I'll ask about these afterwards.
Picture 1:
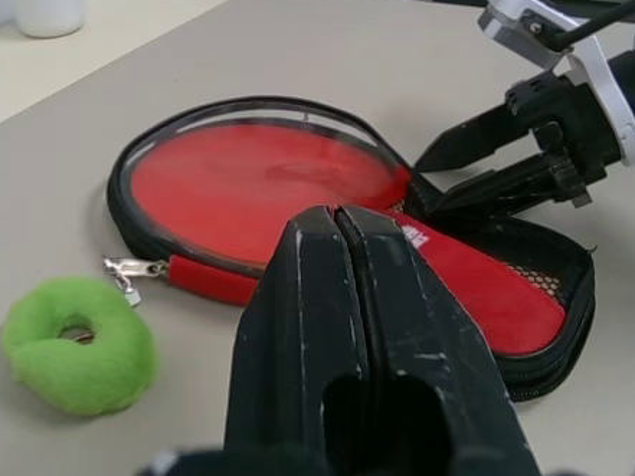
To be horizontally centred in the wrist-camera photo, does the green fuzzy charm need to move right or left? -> right
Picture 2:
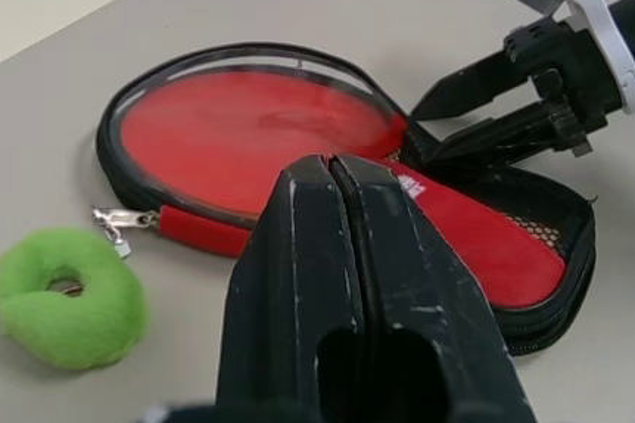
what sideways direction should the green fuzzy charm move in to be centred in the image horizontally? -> right
